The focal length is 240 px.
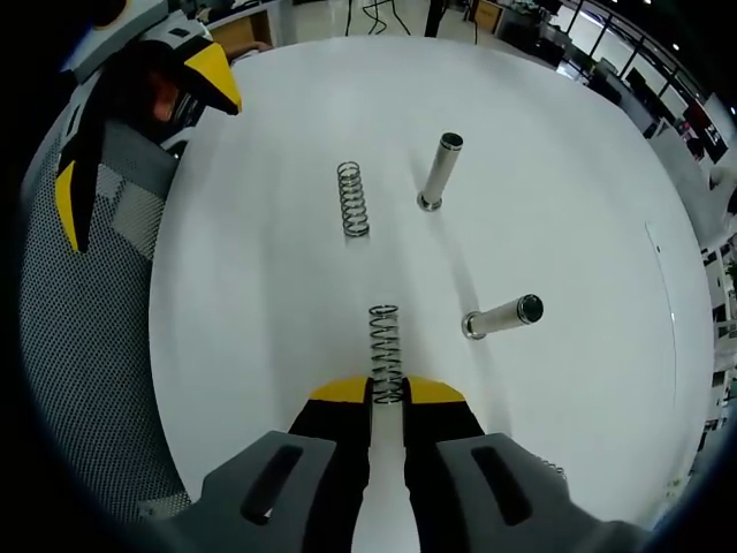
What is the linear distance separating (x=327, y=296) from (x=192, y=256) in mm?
107

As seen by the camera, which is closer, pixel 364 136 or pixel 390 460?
pixel 390 460

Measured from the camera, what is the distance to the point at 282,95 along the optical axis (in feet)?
0.66

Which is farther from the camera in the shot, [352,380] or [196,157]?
[196,157]

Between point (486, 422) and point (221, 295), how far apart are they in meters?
0.18

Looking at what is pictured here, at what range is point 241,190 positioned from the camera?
15.6 cm

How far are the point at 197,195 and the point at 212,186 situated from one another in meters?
0.02

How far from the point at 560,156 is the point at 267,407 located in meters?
0.34

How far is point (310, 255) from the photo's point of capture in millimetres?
141

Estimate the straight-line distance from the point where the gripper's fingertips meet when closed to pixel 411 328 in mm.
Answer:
34

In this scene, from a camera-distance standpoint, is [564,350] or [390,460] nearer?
[390,460]

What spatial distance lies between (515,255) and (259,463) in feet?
0.57

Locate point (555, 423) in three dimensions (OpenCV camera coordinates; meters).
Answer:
(0.120, 0.103, 0.108)

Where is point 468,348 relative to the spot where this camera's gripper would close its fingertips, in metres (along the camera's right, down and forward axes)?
(0.047, -0.019, 0.001)

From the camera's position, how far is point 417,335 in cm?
12.8

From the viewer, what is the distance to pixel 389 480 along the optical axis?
0.323 feet

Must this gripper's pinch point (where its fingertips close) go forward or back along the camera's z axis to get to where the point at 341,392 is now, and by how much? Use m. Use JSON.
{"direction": "back", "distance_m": 0.036}

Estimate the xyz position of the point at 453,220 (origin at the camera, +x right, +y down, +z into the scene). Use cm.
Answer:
(4.9, -3.4, 15.3)

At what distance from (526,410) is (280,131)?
28.4cm

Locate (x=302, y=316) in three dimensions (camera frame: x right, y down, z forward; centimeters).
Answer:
(-4.2, 2.5, 12.9)

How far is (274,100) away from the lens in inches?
7.78

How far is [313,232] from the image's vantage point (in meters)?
0.15

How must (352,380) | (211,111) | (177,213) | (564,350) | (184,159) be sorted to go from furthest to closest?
(211,111), (184,159), (177,213), (564,350), (352,380)

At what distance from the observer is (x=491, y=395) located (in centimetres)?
11.7

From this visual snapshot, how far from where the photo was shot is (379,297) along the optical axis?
5.28 inches

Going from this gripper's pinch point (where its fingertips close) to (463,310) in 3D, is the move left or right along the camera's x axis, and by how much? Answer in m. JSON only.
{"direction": "right", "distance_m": 0.045}

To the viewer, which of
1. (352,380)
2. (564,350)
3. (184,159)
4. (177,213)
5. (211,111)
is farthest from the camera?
(211,111)
